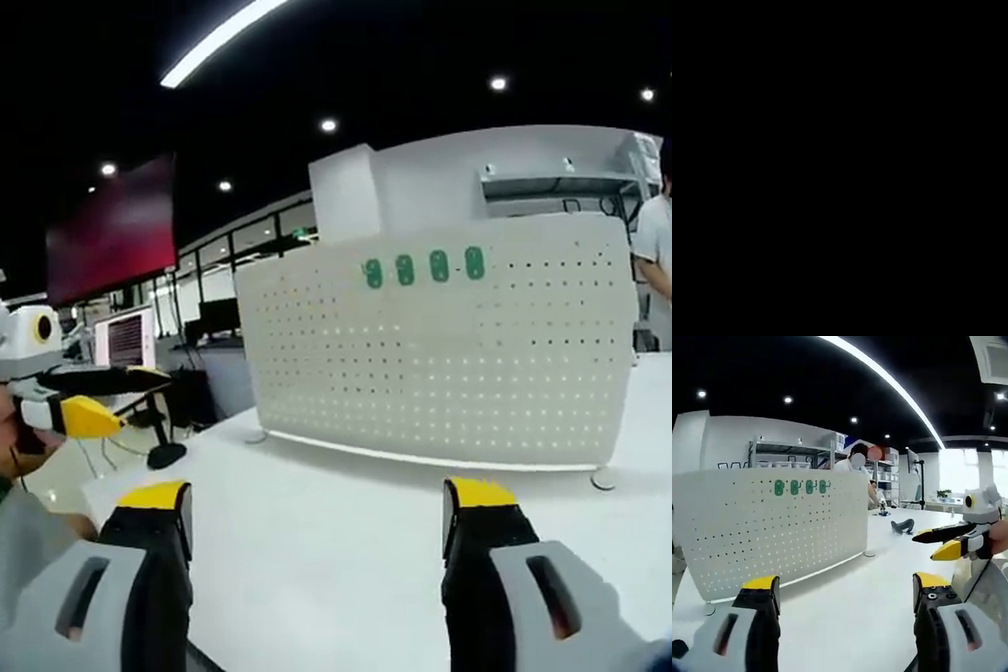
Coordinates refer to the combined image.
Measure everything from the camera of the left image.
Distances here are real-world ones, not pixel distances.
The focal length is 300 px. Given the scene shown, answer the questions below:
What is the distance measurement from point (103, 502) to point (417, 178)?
3.162 meters

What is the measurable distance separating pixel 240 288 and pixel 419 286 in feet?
1.222

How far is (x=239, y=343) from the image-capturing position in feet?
8.057

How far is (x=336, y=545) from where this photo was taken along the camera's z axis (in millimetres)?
296

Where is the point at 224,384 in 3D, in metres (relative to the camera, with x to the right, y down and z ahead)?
(-0.961, 0.417, 2.414)

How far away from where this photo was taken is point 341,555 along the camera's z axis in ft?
0.912

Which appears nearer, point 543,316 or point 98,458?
point 543,316

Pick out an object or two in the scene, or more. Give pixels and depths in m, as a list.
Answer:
- white desk (327, 541): 0.304 m

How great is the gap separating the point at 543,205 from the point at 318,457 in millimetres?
2817

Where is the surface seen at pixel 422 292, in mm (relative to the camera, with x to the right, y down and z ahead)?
(125, -64, 414)

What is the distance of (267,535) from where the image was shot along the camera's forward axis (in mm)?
318

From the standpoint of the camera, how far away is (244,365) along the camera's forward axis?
2251 mm

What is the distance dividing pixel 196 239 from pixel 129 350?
464.6 centimetres

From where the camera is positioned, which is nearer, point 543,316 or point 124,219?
point 543,316

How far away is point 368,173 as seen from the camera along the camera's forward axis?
2.566 metres

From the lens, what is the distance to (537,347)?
0.339 meters

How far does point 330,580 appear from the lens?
0.783 ft
